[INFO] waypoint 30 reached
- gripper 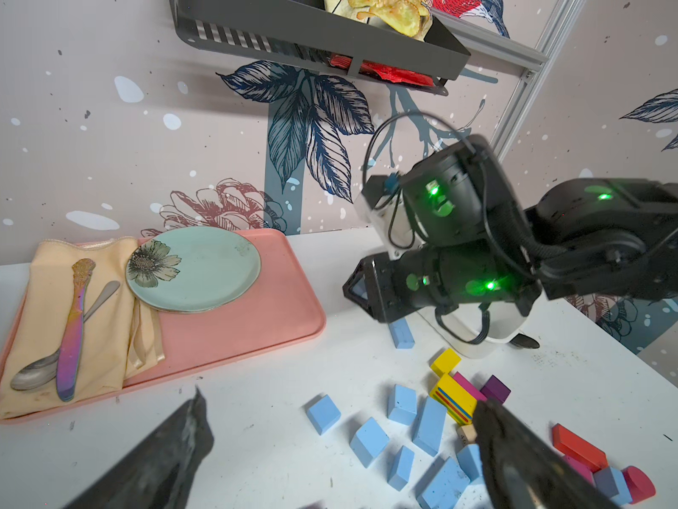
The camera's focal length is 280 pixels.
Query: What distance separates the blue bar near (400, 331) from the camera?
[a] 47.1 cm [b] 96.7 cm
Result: a
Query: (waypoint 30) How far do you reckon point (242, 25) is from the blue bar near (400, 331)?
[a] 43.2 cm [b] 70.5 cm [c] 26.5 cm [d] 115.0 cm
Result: a
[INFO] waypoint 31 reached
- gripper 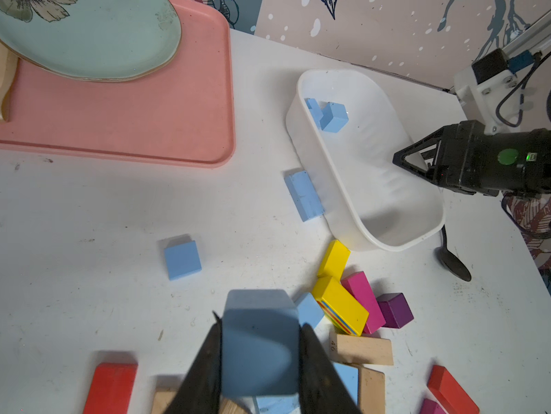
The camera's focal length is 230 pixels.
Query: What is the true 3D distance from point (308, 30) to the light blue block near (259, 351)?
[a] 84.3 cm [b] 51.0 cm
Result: b
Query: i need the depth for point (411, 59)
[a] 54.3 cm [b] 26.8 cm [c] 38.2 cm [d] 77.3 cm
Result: a
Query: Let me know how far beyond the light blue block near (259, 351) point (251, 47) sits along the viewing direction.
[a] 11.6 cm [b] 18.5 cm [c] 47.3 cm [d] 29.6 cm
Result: d
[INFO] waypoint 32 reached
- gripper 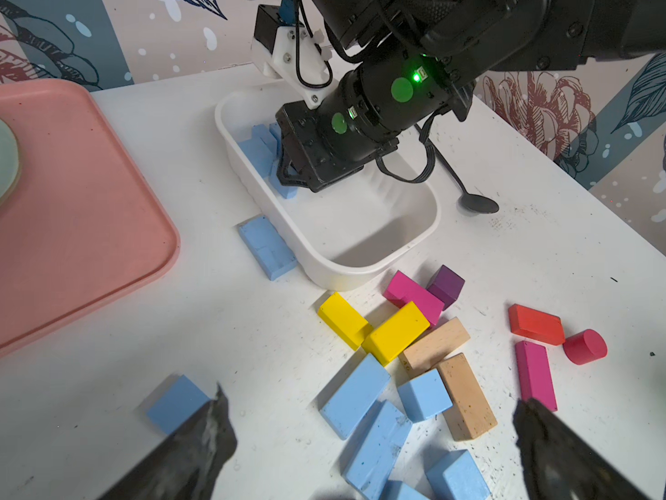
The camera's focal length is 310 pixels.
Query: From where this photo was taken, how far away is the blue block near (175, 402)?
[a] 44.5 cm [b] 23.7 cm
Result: b
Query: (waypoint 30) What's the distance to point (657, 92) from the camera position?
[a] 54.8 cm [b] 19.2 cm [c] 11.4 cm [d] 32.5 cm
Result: a
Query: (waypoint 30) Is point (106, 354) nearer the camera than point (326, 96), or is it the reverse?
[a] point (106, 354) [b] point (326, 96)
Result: a
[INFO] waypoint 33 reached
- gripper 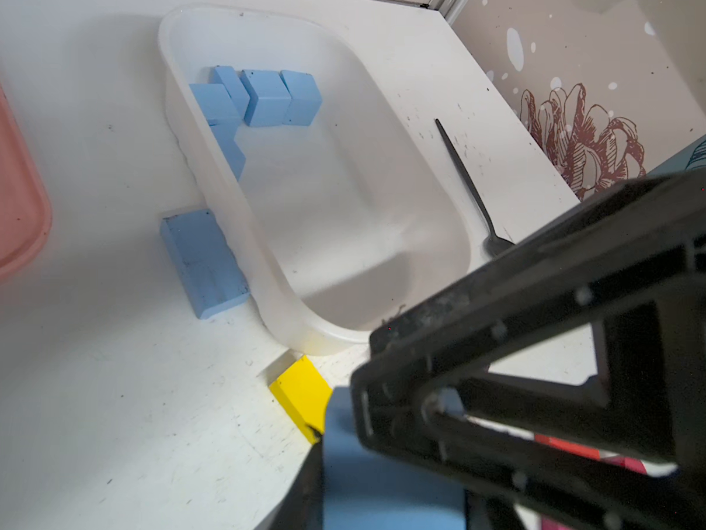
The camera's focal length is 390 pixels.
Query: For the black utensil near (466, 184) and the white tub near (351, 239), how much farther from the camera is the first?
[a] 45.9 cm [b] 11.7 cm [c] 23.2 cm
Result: b
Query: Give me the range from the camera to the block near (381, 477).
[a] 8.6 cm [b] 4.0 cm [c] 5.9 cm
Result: a
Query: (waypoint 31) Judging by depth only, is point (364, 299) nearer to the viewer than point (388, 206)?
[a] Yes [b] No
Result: a
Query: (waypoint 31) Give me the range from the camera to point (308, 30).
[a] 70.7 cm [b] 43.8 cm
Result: b
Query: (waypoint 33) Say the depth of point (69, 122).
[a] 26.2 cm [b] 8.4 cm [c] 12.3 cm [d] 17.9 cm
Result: a
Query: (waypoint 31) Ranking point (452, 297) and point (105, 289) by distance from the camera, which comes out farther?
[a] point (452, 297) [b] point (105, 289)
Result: a
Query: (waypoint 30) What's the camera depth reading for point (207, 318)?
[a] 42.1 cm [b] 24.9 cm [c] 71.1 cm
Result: a
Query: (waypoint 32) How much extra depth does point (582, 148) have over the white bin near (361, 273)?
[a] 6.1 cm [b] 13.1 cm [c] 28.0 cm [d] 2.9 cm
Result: c
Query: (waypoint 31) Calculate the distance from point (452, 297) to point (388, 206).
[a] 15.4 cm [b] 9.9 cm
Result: a
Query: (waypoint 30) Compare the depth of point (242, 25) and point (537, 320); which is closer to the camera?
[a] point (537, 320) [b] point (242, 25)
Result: b
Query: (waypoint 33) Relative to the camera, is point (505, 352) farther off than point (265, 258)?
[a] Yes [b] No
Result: b
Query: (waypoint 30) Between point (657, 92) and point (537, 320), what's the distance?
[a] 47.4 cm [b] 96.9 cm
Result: a
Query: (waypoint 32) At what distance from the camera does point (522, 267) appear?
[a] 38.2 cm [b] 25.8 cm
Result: a
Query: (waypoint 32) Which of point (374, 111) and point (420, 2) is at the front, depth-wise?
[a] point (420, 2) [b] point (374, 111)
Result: a
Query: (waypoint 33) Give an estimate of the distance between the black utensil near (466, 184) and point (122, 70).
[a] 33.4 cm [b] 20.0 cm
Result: a
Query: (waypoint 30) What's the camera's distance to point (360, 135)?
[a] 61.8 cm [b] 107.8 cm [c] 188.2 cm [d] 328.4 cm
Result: a
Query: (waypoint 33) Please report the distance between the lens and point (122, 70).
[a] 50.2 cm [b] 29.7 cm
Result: b
